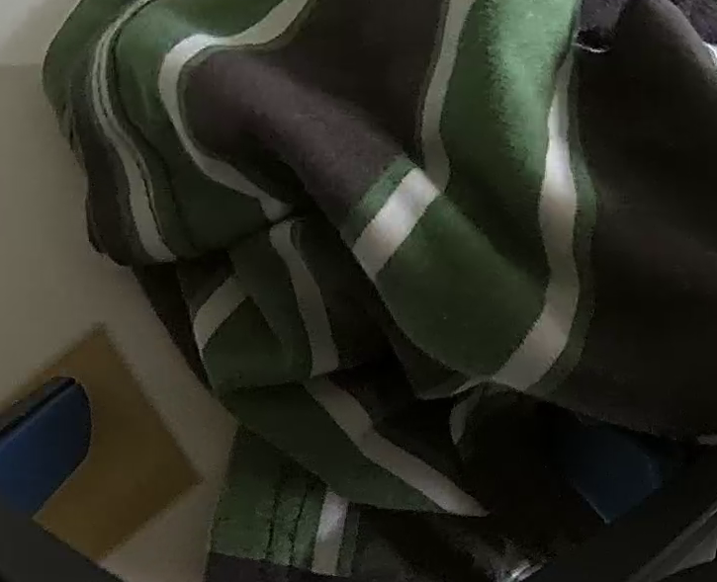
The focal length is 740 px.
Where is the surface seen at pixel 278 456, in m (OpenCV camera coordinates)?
(-0.016, 0.034, 0.149)

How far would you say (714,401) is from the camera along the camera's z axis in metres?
0.094

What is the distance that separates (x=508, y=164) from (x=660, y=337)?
0.032 meters

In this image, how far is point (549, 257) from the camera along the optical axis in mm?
100

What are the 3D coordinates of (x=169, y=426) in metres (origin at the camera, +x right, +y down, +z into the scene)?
(-0.041, 0.031, 0.158)

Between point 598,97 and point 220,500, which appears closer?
point 598,97

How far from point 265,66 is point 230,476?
0.085 metres

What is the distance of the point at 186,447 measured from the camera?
0.519 feet

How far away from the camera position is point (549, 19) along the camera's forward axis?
10.4cm

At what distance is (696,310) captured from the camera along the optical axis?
94 millimetres

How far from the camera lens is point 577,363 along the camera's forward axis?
99mm

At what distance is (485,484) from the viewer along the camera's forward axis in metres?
0.134

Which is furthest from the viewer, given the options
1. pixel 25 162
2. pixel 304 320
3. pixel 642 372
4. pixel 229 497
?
pixel 25 162

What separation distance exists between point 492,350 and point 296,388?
44 millimetres

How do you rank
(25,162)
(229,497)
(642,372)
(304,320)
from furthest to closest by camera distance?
1. (25,162)
2. (229,497)
3. (304,320)
4. (642,372)

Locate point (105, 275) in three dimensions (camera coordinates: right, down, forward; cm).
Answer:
(-5.8, -0.3, 16.4)

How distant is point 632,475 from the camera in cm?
10.4

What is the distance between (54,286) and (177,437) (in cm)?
4.6

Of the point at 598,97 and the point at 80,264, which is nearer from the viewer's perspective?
the point at 598,97

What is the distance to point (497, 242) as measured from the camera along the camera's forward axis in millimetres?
102

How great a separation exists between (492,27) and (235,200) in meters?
0.049
